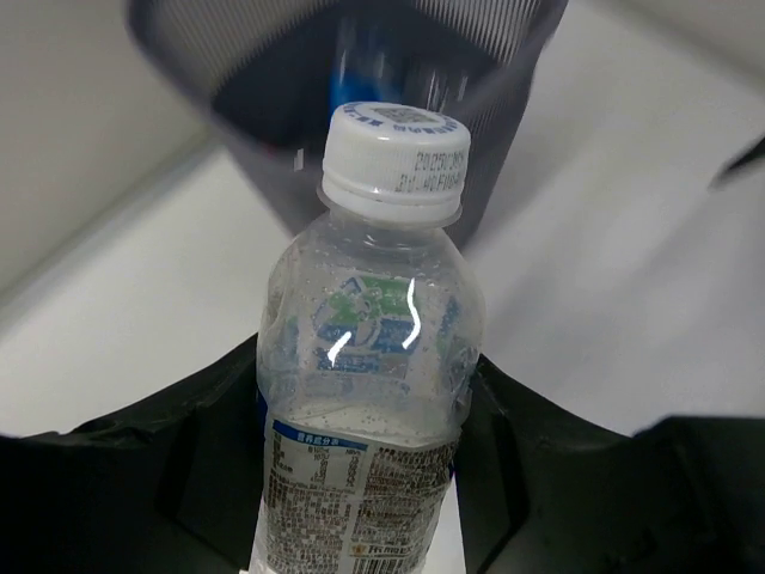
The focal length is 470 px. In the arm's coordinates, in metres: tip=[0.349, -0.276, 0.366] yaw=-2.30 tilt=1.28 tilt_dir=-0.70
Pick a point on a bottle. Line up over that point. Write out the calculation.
Bottle: pixel (371, 335)
Spot straight below the gripper: (363, 344)
Error right in the image ≈ 0.008 m
Error up in the image ≈ -0.013 m
Image right, in the arm's axes = (cos(yaw), sin(yaw)) = (cos(-2.30), sin(-2.30)) = (-0.666, -0.746)
Image up, in the arm's axes = (-sin(yaw), cos(yaw)) = (0.746, -0.666)
Move = error right * image right + error up * image up = 0.008 * (-0.666, -0.746) + (-0.013) * (0.746, -0.666) = (-0.015, 0.003) m
Target = tip + move = (0.349, -0.276) + (-0.015, 0.003) = (0.334, -0.273) m
Length of the move = sqrt((-0.015)^2 + 0.003^2) = 0.015 m
Lined up before moving (within 0.02 m)? 0.015 < 0.02, so yes
